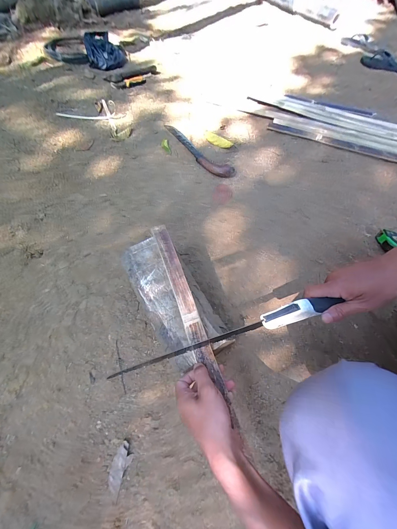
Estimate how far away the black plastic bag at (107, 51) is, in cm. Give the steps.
Endpoints: (85, 51), (125, 52)
Physical size ≈ 22.7 cm
Apparent size = sqrt((125 - 85)^2 + (52 - 51)^2) = 40 px
Focal length ≈ 220 px
Distance from the camera = focal length * physical size / apparent size = 220 * 22.7 / 40 = 124.8 cm
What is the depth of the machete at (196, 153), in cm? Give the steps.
Endpoints: (164, 126), (235, 174)
Physical size ≈ 33.3 cm
Apparent size = sqrt((235 - 164)^2 + (174 - 126)^2) = 86 px
Distance from the camera = focal length * physical size / apparent size = 220 * 33.3 / 86 = 85.2 cm
